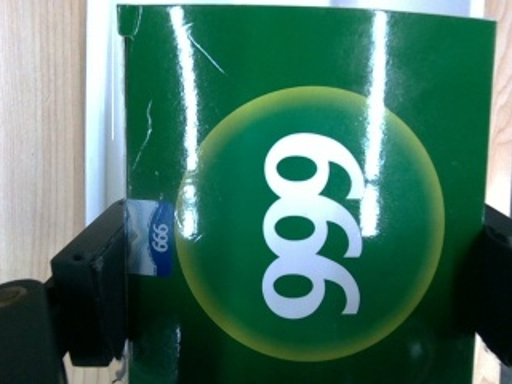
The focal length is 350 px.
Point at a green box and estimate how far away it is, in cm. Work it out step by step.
Pixel: (309, 109)
Endpoints: (128, 194), (482, 194)
Size in pixels = 482 − 128 = 354 px
Physical size ≈ 7.6 cm
Depth = focal length × physical size ÷ size in pixels = 350 × 7.6 ÷ 354 = 7.5 cm
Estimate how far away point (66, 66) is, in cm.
24.3
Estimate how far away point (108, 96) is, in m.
0.25
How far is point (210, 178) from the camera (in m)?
0.07
